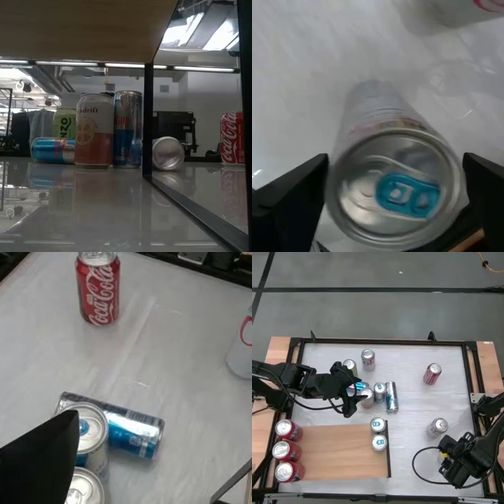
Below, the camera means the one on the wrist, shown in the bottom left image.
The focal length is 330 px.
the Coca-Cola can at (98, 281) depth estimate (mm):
461
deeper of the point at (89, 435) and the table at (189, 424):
table at (189, 424)
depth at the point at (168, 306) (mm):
576
